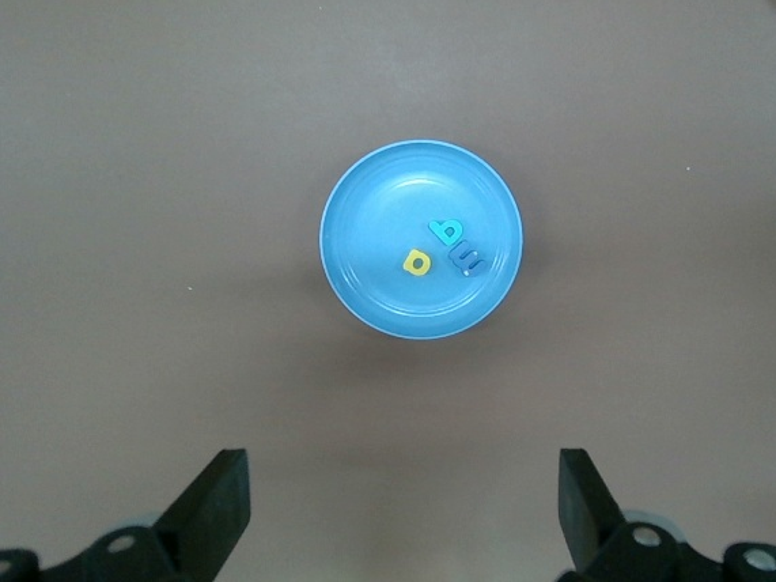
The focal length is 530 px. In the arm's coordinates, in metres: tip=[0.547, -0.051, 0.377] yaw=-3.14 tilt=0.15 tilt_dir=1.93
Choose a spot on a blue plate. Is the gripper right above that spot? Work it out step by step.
Blue plate: at (421, 227)
Going straight down, the gripper lands at: (408, 238)
Offset right in the image ≈ 0.014 m
Offset up in the image ≈ 0.011 m
Image right, in the arm's axes = (cos(yaw), sin(yaw)) = (cos(-3.14), sin(-3.14)) = (-1.000, -0.002)
Image up, in the arm's axes = (-sin(yaw), cos(yaw)) = (0.002, -1.000)
Move = offset right × image right + offset up × image up = 0.014 × (-1.000, -0.002) + 0.011 × (0.002, -1.000) = (-0.014, -0.011) m
Target = tip + move = (0.547, -0.051) + (-0.014, -0.011) = (0.533, -0.062) m
Distance to move = √((-0.014)² + (-0.011)²) = 0.018 m
Lined up (within 0.02 m)? 0.018 < 0.02, so yes
